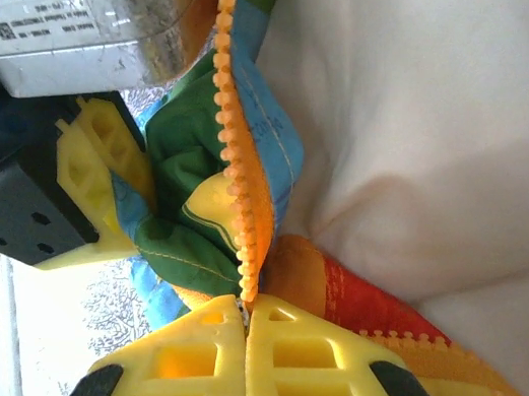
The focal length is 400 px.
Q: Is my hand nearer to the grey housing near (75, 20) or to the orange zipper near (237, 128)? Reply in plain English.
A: the orange zipper
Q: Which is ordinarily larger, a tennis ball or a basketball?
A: A basketball is ordinarily larger than a tennis ball.
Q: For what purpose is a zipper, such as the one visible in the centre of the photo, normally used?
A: Fastening fabric edges together
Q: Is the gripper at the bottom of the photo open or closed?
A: Closed
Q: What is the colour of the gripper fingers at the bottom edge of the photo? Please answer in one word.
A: Yellow
